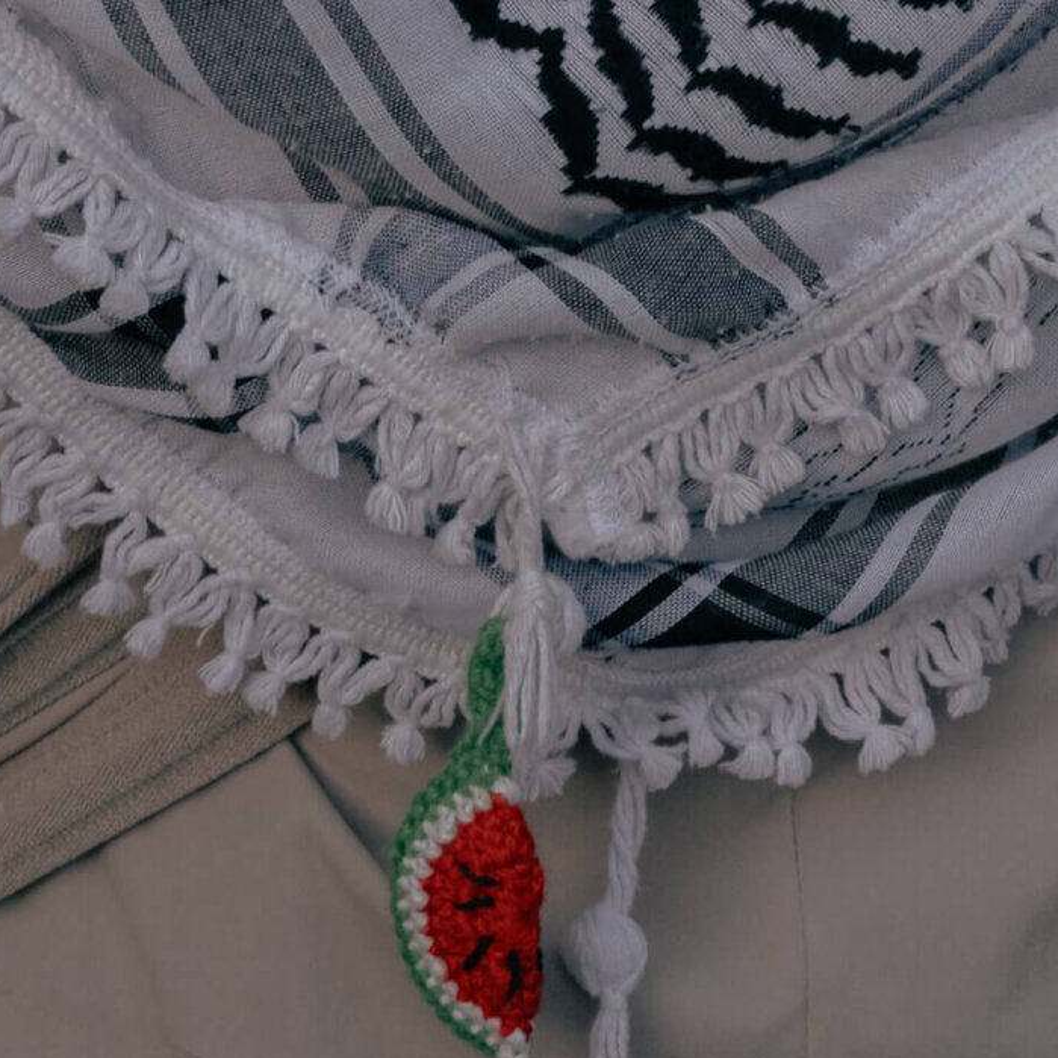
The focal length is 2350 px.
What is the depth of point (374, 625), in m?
0.53
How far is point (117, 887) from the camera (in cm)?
55.2
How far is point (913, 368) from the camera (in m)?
0.51
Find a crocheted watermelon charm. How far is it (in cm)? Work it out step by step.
Location: (471, 883)
Opposite edges: (483, 628), (483, 1052)
Apparent size = 1052 - 628 = 424 px
Physical size ≈ 8.8 cm
Depth = focal length × physical size / apparent size = 2350 × 8.8 / 424 = 48.8 cm
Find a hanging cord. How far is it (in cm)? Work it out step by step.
Location: (535, 628)
Opposite edges: (515, 436), (535, 793)
Apparent size = √((535 - 515)² + (793 - 436)²) = 358 px
Physical size ≈ 7.5 cm
Depth = focal length × physical size / apparent size = 2350 × 7.5 / 358 = 49.2 cm
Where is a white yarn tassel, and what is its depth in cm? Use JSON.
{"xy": [613, 943], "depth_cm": 52.3}
